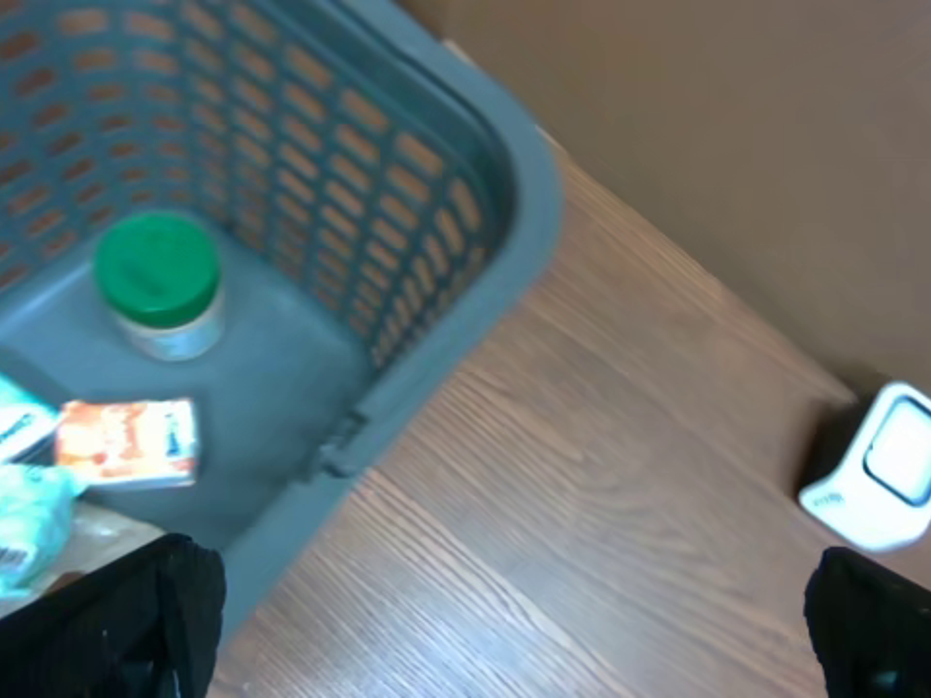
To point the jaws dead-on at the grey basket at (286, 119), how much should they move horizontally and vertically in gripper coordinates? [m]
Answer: In the end effector's frame, pointing the fingers straight at the grey basket at (286, 119) calls for a shift of 0.119 m to the left and 0.035 m up.
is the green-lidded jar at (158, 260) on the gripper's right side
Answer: No
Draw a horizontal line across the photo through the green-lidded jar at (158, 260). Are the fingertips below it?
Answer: Yes.
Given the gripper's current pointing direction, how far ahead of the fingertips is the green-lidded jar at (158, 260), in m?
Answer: 0.284 m or so.
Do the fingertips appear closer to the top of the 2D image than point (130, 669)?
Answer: Yes.
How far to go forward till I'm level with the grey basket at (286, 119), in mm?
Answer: Roughly 289 mm.
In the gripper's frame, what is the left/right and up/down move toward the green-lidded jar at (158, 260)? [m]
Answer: You'd move 0.205 m to the left and 0.043 m down.
